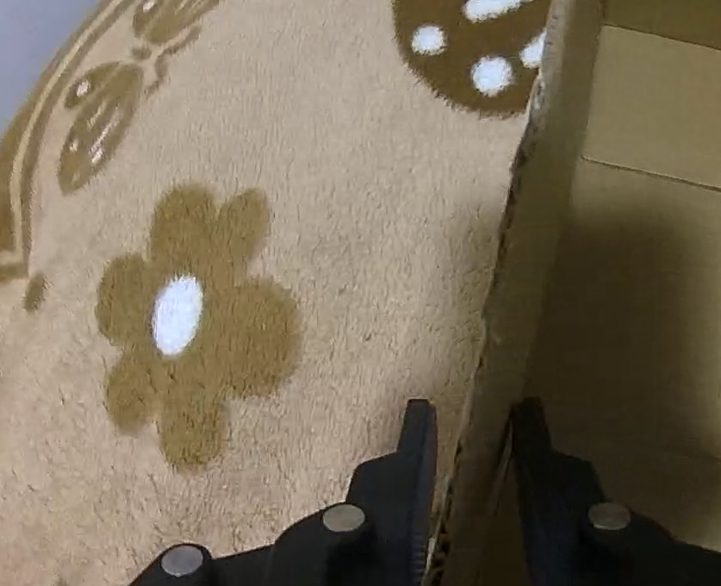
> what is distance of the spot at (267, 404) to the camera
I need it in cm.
20.1 cm
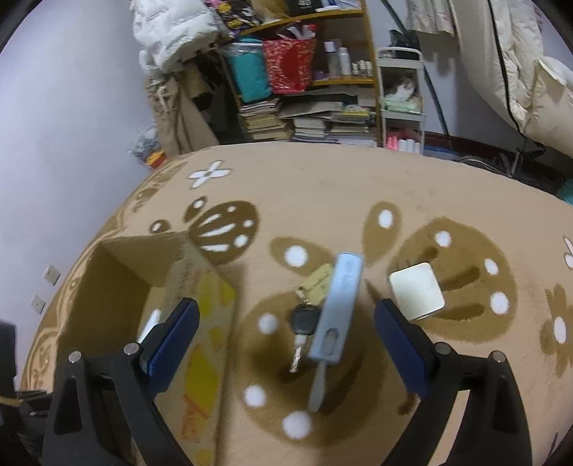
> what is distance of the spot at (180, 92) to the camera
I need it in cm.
89.2 cm
